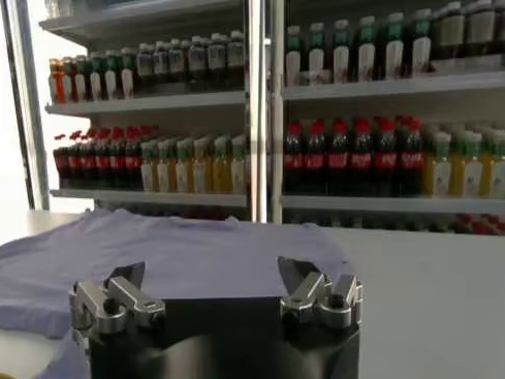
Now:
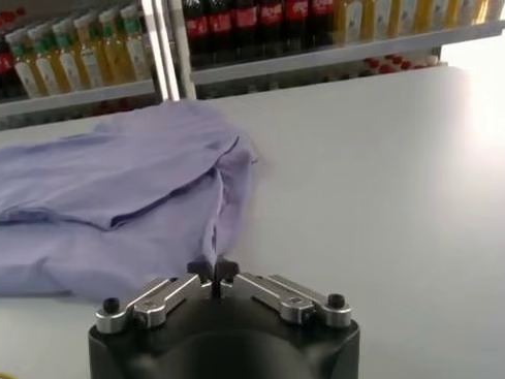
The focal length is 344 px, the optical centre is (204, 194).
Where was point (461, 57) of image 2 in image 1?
out of view
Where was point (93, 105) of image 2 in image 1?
[191, 207]
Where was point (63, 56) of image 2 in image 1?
[179, 165]
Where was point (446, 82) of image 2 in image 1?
out of view
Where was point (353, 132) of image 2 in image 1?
[411, 280]
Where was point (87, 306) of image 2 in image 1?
hidden
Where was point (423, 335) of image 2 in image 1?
out of view
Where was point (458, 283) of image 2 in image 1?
out of view
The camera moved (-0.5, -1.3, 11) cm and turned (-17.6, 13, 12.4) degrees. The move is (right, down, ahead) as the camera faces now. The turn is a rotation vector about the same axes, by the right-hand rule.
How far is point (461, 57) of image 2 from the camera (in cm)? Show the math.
Match in image 1: out of view, so can't triangulate
Depth by eye ≈ 117.7 cm
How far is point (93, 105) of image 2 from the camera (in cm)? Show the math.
Match in image 1: (191, 207)
Lens distortion: small
Without the rotation = (191, 207) rotated by (17.6, -13, -12.4) degrees = (100, 110)
Disparity in x = 100 − 93 = 7 px, too small to triangulate
Depth by eye ≈ 124.3 cm
